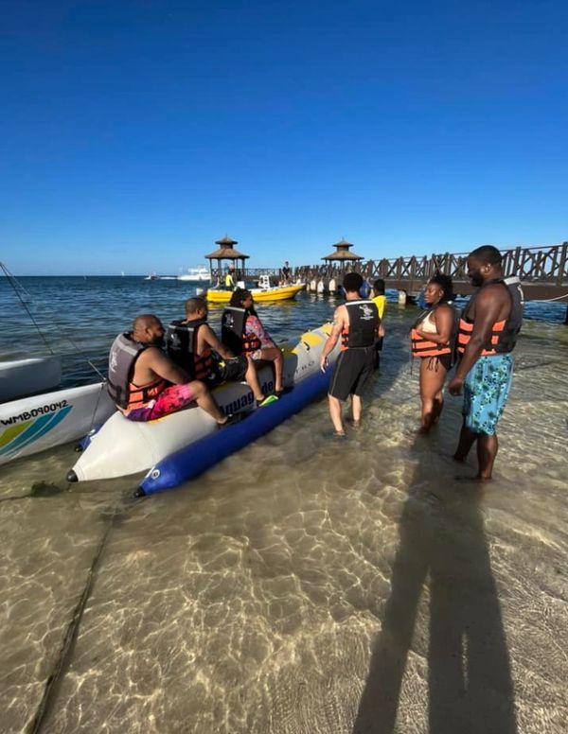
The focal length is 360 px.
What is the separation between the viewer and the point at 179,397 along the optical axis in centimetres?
413

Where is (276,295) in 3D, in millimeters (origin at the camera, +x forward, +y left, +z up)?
(26562, 529, 5325)

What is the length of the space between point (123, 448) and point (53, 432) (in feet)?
5.59

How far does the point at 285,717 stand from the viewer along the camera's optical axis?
191 cm

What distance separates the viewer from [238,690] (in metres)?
2.04

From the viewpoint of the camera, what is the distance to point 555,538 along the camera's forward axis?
3.09m

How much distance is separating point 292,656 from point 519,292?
3436 mm

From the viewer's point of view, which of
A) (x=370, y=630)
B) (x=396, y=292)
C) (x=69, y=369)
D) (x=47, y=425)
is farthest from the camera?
(x=396, y=292)

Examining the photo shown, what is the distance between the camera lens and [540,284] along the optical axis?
17.9 meters

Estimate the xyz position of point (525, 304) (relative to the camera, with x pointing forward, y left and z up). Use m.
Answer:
(25.61, -17.37, 4.52)

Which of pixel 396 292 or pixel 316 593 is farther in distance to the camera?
pixel 396 292

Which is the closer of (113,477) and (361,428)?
(113,477)

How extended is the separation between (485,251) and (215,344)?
3065 mm

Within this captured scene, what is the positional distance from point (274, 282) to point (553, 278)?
35.6 metres

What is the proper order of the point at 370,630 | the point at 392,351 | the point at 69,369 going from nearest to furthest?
the point at 370,630 < the point at 69,369 < the point at 392,351

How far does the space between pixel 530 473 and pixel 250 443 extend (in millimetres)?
3403

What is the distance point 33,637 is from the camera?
2348 millimetres

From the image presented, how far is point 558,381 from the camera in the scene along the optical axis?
308 inches

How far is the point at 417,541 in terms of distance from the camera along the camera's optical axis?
3.07 meters

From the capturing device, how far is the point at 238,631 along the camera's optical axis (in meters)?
2.36

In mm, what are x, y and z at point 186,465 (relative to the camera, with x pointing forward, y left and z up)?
(3971, 1081, -1102)

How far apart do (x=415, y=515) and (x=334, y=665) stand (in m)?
1.61

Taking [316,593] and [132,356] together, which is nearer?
[316,593]
